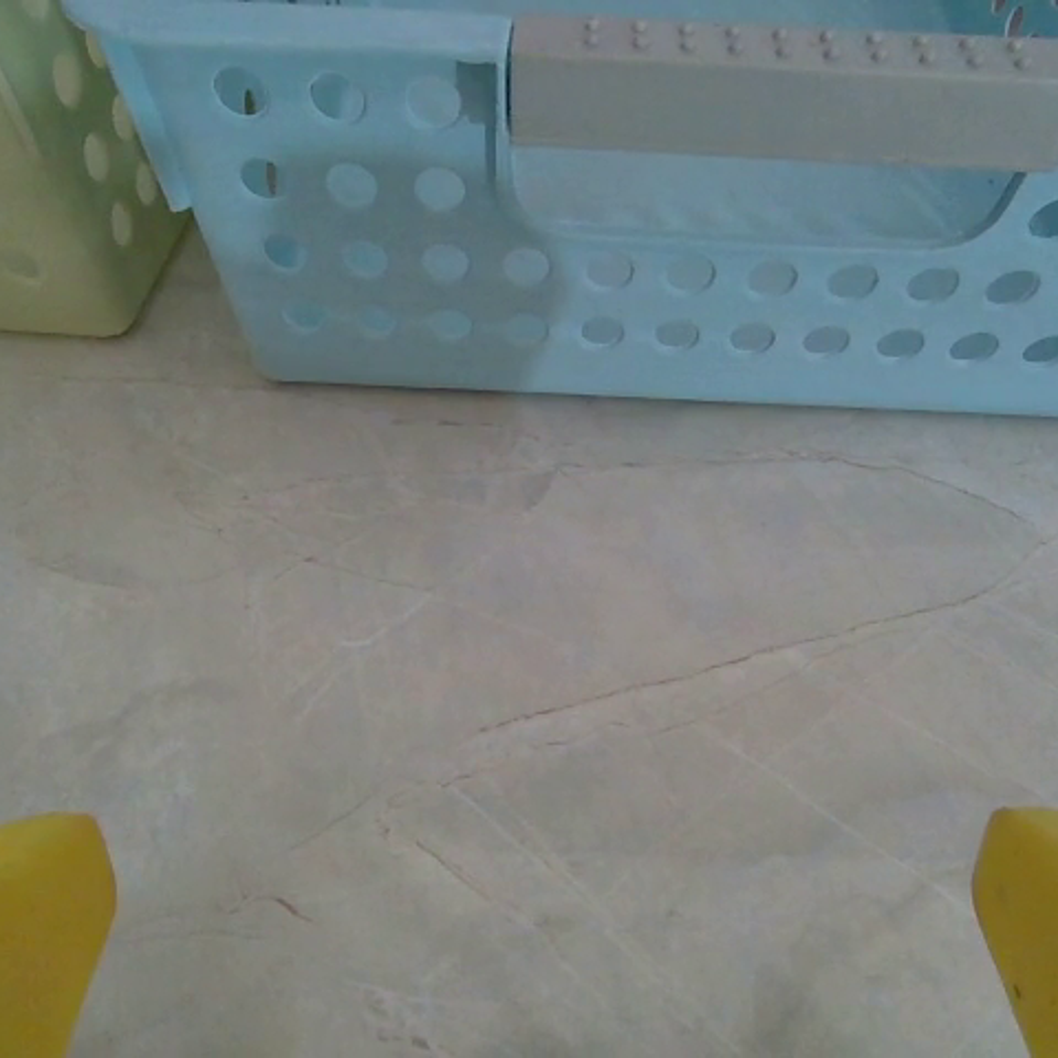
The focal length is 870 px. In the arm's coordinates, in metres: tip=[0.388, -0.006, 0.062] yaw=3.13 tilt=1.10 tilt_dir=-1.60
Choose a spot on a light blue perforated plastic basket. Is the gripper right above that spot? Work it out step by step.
Light blue perforated plastic basket: pixel (446, 192)
Where the gripper would land: (527, 948)
Error right in the image: about -0.015 m
Error up in the image: about 0.099 m
Image right, in the arm's axes = (cos(yaw), sin(yaw)) = (cos(3.13), sin(3.13)) = (-1.000, 0.012)
Image up, in the arm's axes = (-sin(yaw), cos(yaw)) = (-0.012, -1.000)
Move = error right * image right + error up * image up = -0.015 * (-1.000, 0.012) + 0.099 * (-0.012, -1.000) = (0.014, -0.099) m
Goal = tip + move = (0.388, -0.006) + (0.014, -0.099) = (0.402, -0.105) m
Length of the move = sqrt(0.014^2 + (-0.099)^2) = 0.100 m
Lined up (within 0.02 m)? 0.100 >= 0.02, so no
